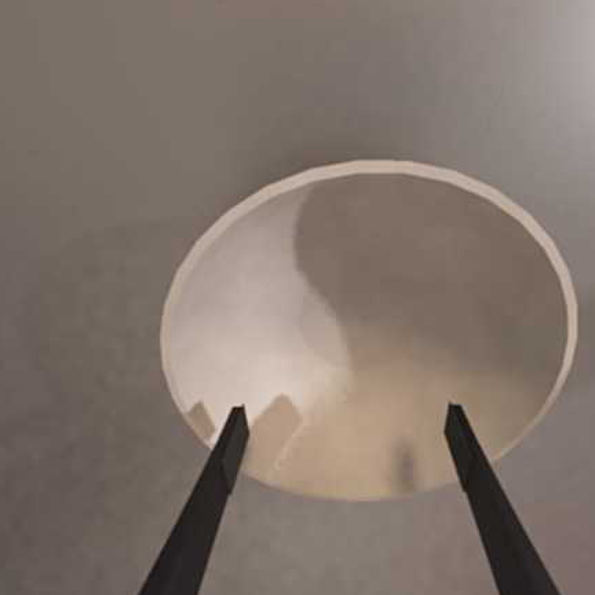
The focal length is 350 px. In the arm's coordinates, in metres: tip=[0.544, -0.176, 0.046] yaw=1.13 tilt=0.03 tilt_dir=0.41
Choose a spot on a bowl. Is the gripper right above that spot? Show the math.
Bowl: at (368, 327)
Spot straight below the gripper: (343, 346)
Error right in the image ≈ 0.013 m
Error up in the image ≈ 0.010 m
Image right, in the arm's axes = (cos(yaw), sin(yaw)) = (cos(1.13), sin(1.13)) = (0.427, 0.904)
Image up, in the arm's axes = (-sin(yaw), cos(yaw)) = (-0.904, 0.427)
Move = error right × image right + error up × image up = 0.013 × (0.427, 0.904) + 0.010 × (-0.904, 0.427) = (-0.003, 0.016) m
New position = tip + move = (0.544, -0.176) + (-0.003, 0.016) = (0.541, -0.160) m
Distance to move = √((-0.003)² + 0.016²) = 0.016 m
Lined up (within 0.02 m)? 0.016 < 0.02, so yes
